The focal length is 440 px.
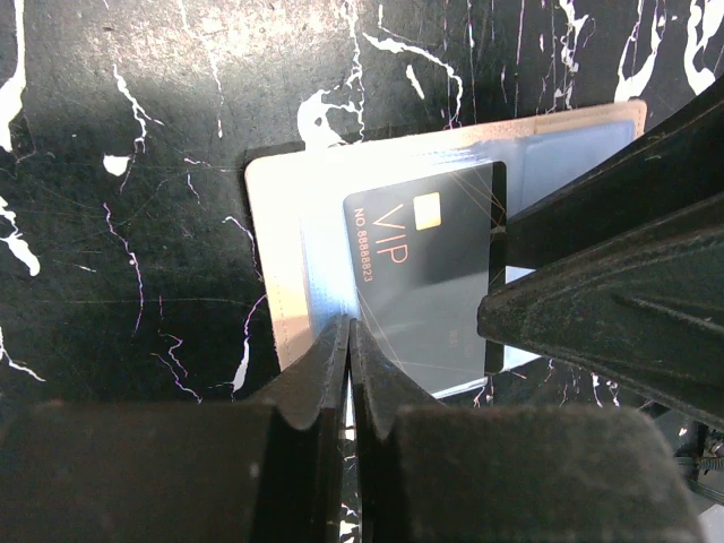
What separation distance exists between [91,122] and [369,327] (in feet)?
0.328

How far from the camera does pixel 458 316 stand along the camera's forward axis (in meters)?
0.164

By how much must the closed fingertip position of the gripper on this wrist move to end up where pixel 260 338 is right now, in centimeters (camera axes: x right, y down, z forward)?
(-2.9, 0.3, -0.3)

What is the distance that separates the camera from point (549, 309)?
4.40 inches

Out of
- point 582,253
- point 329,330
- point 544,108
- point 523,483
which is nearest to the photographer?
point 523,483

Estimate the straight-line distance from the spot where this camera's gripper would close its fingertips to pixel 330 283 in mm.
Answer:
18

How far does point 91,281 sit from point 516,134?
5.65 inches

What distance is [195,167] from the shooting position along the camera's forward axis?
122 millimetres

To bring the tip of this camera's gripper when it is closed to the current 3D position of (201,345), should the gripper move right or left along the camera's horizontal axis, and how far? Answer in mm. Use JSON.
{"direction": "left", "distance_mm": 46}

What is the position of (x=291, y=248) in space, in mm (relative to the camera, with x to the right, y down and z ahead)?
(-19, -8, 136)

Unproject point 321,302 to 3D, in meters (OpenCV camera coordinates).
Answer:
(-0.010, 0.009, 0.144)

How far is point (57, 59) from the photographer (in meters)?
0.103

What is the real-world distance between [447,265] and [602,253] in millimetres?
57

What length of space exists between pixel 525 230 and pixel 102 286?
0.432ft

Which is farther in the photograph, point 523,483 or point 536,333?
point 536,333

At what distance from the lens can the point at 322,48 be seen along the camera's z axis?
12.6 centimetres

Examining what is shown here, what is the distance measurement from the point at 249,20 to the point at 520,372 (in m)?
0.176

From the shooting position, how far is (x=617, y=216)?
13.6 centimetres

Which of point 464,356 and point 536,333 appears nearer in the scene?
point 536,333

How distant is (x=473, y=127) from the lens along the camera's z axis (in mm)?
149

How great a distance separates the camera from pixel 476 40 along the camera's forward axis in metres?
0.143

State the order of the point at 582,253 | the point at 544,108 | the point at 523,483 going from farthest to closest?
the point at 544,108 → the point at 582,253 → the point at 523,483

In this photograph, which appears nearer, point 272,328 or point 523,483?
point 523,483

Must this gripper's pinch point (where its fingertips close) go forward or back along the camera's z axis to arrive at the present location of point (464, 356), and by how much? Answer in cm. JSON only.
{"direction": "forward", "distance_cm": 2.4}

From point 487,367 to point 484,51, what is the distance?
11.8 cm

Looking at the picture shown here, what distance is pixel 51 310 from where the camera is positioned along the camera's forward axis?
0.391 feet

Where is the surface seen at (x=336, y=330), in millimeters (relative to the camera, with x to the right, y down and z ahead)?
(-5, 16, 130)
